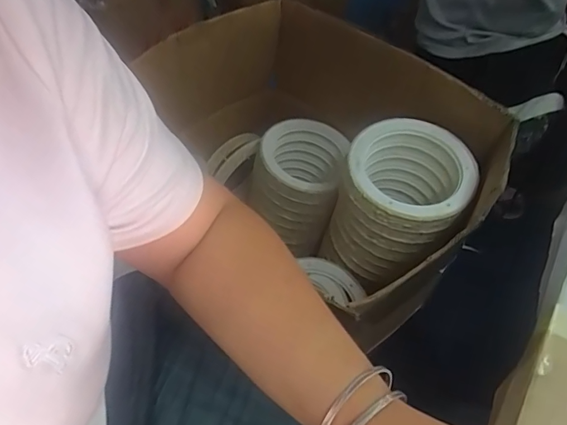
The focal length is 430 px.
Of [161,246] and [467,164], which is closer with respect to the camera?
[161,246]

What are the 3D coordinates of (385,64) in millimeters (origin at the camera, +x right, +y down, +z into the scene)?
(181, -263, 773)

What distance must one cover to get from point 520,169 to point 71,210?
776 mm

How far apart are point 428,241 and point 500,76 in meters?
0.395

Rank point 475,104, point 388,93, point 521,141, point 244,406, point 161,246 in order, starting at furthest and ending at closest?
1. point 388,93
2. point 521,141
3. point 475,104
4. point 244,406
5. point 161,246

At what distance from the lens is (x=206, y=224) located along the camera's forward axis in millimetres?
311

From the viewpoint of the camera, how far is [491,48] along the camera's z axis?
30.29 inches

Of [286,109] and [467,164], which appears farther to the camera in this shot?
[286,109]

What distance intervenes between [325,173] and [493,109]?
0.446 m

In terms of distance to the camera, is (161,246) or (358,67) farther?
(358,67)

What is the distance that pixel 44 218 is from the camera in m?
0.177

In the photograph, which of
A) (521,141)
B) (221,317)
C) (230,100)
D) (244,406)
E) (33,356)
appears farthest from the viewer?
(230,100)

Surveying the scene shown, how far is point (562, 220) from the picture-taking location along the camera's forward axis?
458 millimetres

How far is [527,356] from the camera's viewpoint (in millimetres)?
354

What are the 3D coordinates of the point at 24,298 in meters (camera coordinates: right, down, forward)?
(-0.102, 0.034, 0.172)

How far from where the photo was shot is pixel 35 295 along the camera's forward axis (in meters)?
0.175

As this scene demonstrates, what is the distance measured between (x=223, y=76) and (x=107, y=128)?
706mm

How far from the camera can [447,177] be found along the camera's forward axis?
754 millimetres

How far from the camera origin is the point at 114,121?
214mm

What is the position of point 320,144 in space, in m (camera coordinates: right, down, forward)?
(0.083, -0.154, 0.977)

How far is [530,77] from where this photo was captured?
839mm

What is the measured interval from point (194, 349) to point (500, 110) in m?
0.544

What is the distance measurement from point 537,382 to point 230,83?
76.3 centimetres
